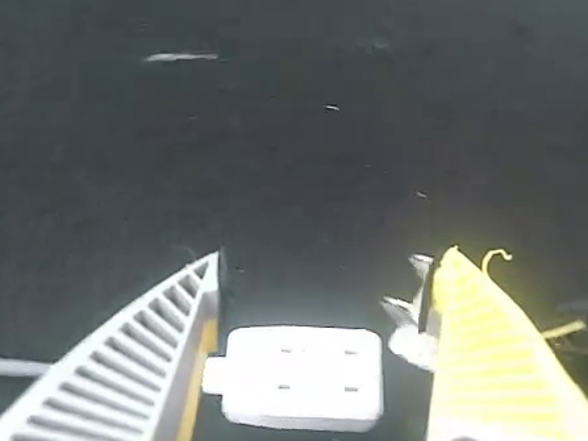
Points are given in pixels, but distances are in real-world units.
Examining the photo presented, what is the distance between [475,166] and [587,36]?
143 millimetres

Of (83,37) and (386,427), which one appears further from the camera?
(83,37)

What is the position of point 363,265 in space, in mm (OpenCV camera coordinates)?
(29, 19, 254)

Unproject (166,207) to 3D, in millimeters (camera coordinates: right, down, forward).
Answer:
(-56, -6, 260)

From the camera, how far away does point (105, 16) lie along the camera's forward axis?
0.331 meters

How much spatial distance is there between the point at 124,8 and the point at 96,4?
1.6cm

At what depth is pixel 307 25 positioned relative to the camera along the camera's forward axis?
345mm

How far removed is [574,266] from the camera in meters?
0.265

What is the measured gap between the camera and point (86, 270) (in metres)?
0.239

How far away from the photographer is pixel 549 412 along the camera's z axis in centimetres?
8.1

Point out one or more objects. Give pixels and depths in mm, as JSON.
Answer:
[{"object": "white outlet socket", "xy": [296, 373], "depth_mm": 197}]

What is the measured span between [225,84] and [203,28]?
0.049 metres

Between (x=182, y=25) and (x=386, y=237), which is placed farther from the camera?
(x=182, y=25)

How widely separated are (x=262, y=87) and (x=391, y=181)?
0.281 feet

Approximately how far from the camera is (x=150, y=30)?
1.075ft

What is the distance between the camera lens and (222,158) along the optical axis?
280 millimetres

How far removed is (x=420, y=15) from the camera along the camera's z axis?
0.361 m

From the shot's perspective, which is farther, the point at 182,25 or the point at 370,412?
the point at 182,25
